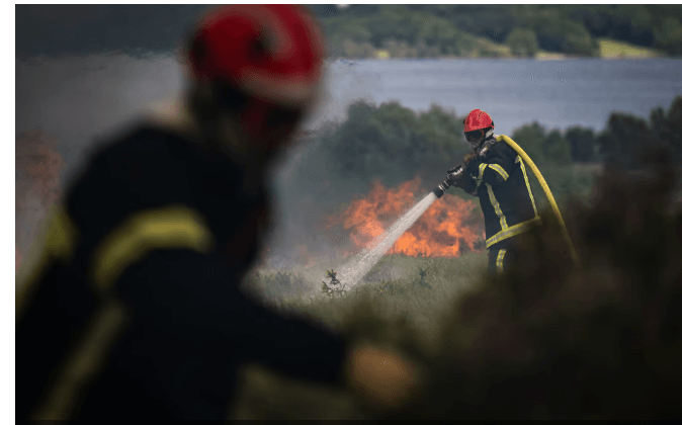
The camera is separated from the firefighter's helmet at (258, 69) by 124.3 cm.
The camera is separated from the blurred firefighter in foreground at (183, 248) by 125.5 cm.
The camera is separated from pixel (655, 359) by 121.8 cm.
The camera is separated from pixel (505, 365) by 117.7 cm.
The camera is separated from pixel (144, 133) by 138.9 cm.
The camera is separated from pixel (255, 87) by 125.6 cm.
